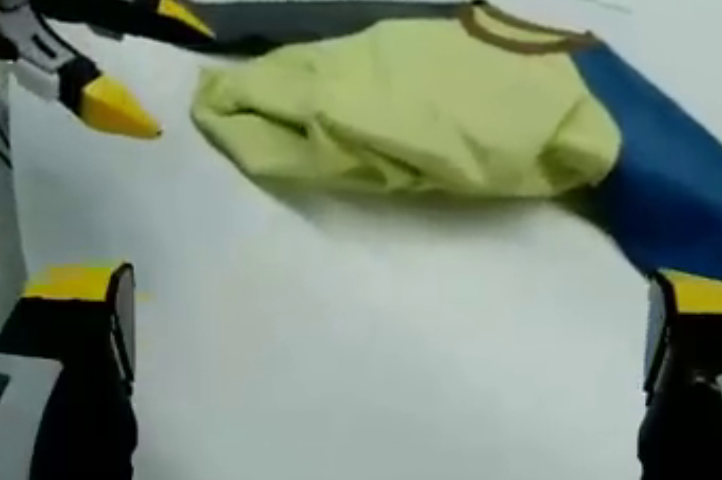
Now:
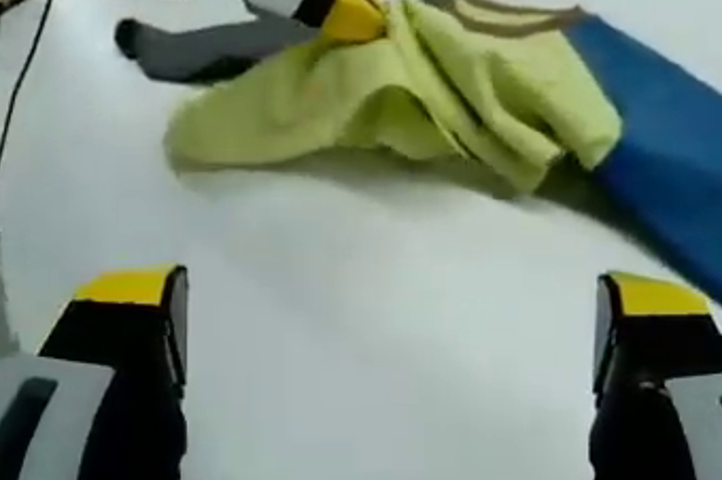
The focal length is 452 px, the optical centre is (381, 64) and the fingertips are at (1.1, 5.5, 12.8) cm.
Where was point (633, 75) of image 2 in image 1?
[633, 107]
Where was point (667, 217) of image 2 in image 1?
[654, 246]
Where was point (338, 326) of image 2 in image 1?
[333, 315]
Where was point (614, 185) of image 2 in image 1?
[607, 211]
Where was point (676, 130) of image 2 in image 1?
[668, 165]
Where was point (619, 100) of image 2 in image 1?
[617, 130]
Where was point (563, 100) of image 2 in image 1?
[566, 123]
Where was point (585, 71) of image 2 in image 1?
[588, 96]
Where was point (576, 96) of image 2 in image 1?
[578, 120]
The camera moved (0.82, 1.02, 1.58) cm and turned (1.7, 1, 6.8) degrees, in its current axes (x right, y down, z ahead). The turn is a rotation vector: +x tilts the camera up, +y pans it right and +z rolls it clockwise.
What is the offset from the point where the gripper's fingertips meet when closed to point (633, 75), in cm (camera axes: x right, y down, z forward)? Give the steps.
In image 1: (633, 107)
Lens distortion: too large to triangulate
Depth ≈ 27.8 cm
Right of the camera ≈ 17.4 cm
Down from the camera ≈ 0.7 cm
From the fingertips = (right, down, depth) - fingertips = (17.4, 0.7, 27.8) - (1.1, 5.5, 12.8) = (16.3, -4.8, 15.0) cm
Would closing now pinch that exact spot? no
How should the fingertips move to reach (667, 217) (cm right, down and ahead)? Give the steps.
In image 1: (654, 246)
Lens distortion: too large to triangulate
Depth ≈ 18.5 cm
Right of the camera ≈ 14.4 cm
Down from the camera ≈ 7.7 cm
From the fingertips = (right, down, depth) - fingertips = (14.4, 7.7, 18.5) - (1.1, 5.5, 12.8) = (13.3, 2.2, 5.7) cm
Would closing now pinch that exact spot? no
